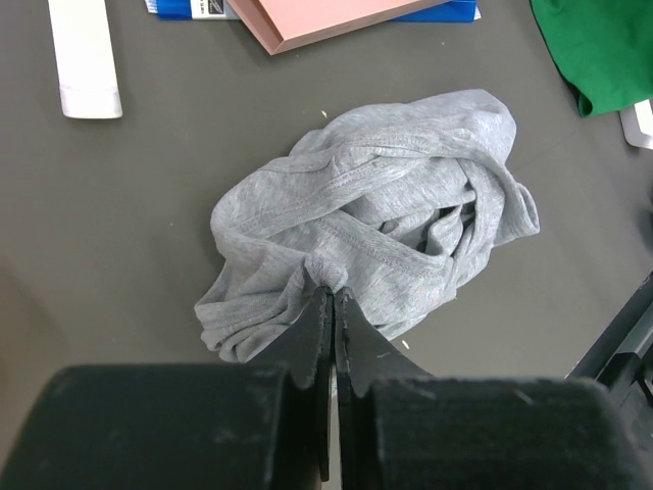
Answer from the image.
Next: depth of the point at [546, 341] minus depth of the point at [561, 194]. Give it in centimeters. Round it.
-6 cm
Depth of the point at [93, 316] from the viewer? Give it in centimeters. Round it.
22 cm
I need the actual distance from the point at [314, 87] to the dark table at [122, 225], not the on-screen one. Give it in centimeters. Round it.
18 cm
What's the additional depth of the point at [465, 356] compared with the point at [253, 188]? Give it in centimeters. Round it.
9 cm
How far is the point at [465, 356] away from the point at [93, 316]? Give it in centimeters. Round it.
26 cm
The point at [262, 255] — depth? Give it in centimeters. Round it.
19 cm
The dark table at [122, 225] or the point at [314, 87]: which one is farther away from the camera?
the point at [314, 87]
